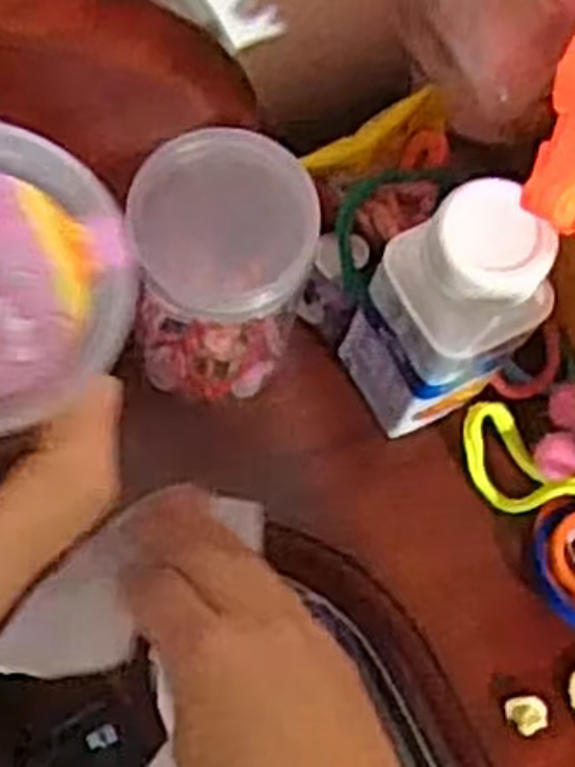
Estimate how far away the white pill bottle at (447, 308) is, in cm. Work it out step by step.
Opposite edges: (353, 382), (549, 225)
Physical size: about 9.1 cm
Size in pixels = sqrt((549 - 353)^2 + (382 - 225)^2) = 251 px
Focal length: about 1170 px
Distance = focal length * physical size / size in pixels = 1170 * 9.1 / 251 = 42.4 cm
